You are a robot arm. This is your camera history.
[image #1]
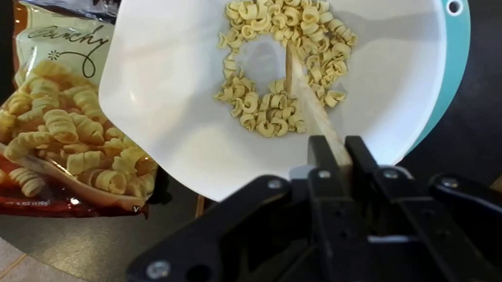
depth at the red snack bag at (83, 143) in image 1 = 461 mm
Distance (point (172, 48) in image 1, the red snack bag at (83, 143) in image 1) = 179 mm
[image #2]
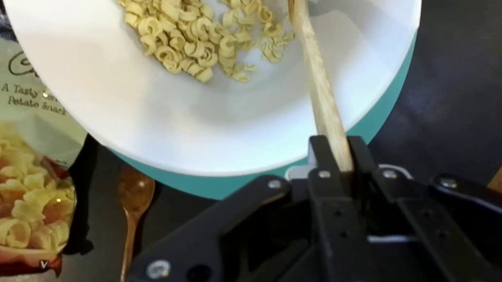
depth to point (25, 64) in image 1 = 436 mm
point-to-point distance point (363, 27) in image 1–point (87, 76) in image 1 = 330 mm
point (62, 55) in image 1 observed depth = 418 mm
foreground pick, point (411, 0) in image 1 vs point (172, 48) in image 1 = Point (411, 0) in image 1
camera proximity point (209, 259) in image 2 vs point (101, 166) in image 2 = Point (209, 259) in image 2
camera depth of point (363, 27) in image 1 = 402 mm
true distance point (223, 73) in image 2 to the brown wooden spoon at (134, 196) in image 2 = 186 mm
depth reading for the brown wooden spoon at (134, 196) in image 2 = 418 mm
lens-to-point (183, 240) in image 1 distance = 96 mm
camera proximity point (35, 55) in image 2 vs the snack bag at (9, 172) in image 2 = Point (35, 55) in image 2
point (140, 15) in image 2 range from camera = 302 mm
